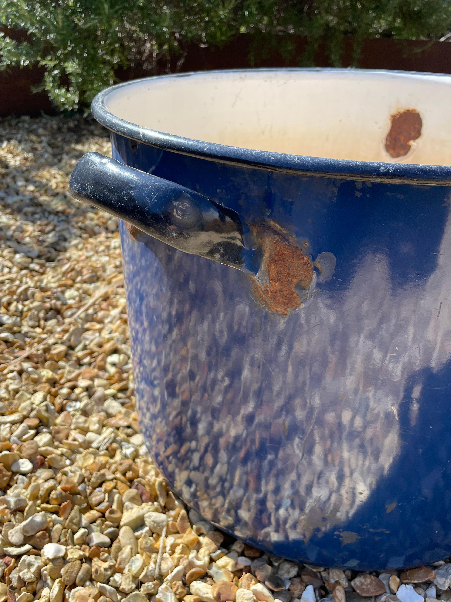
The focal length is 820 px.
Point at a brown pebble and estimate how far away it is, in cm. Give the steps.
Location: (368, 585)
Opposite edges: (351, 581), (385, 589)
Span in the image = √((385 − 351)² + (589 − 581)²) = 35 px
Physical span ≈ 2.2 cm
Depth = focal length × physical span ÷ span in the image = 820 × 2.2 ÷ 35 = 51.5 cm
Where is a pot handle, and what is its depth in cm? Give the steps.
Location: (165, 210)
Opposite edges: (74, 168), (255, 253)
Span in the image = √((255 − 74)² + (253 − 168)²) = 200 px
Physical span ≈ 9.5 cm
Depth = focal length × physical span ÷ span in the image = 820 × 9.5 ÷ 200 = 39.0 cm
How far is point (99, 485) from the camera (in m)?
0.61
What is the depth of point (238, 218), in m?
0.40
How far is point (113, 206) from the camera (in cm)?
39.2
